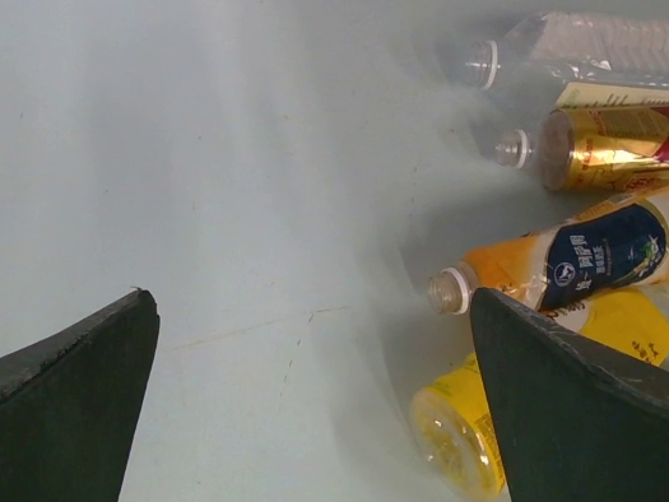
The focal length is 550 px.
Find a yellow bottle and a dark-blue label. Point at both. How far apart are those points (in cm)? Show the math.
Yellow bottle: pixel (641, 240), depth: about 36.4 cm
Dark-blue label: pixel (608, 250), depth: about 35.8 cm
Gap across the image: about 2.7 cm
Depth gap = 36.4 - 35.8 = 0.6 cm
Straight-line distance = sqrt(gap across the image^2 + depth gap^2) = sqrt(2.7^2 + 0.6^2) = 2.8 cm
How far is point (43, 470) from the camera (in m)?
0.091
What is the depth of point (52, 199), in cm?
41.6
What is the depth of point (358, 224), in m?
0.421
